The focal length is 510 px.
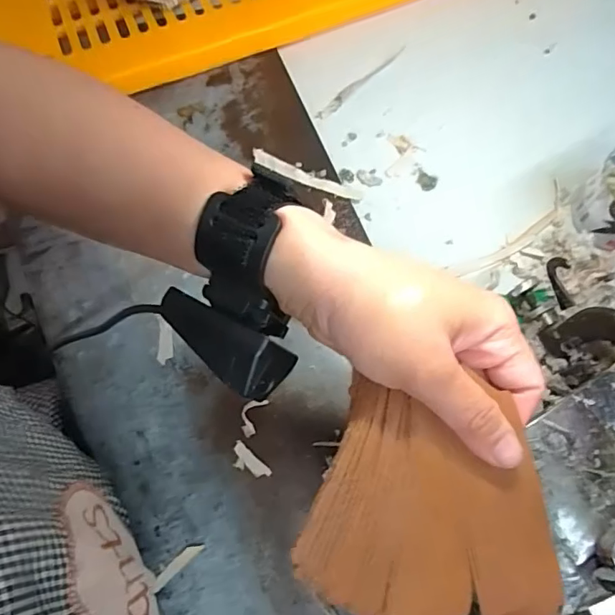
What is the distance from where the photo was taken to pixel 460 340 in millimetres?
209

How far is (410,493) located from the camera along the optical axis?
0.199 m

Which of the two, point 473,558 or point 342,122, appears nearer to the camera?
point 473,558

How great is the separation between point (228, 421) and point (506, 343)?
21.5cm

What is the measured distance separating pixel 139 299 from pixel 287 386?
0.425 feet

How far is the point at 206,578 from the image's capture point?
331 mm

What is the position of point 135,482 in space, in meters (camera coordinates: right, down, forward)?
(-0.119, 0.124, 0.350)

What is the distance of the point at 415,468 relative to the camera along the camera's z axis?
199 millimetres

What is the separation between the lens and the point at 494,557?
202mm

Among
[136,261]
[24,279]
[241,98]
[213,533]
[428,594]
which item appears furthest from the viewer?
[24,279]

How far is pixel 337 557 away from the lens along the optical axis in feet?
0.657

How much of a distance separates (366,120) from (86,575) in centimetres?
38.1

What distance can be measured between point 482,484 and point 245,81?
378 millimetres

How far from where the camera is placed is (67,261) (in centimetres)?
39.7

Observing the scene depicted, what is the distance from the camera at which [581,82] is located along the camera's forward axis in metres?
0.453

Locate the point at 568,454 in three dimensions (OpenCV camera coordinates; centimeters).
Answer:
(11.7, 6.6, 21.8)

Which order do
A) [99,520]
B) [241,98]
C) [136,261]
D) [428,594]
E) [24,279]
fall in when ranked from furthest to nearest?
[24,279] > [241,98] > [136,261] > [99,520] > [428,594]

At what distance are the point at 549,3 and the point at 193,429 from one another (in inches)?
19.07

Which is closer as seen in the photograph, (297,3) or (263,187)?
(263,187)

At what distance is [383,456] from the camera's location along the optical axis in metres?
0.201

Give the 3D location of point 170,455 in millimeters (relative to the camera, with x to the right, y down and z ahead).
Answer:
(-96, 106, 355)

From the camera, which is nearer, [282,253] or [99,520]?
[282,253]

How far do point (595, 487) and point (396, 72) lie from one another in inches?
14.64
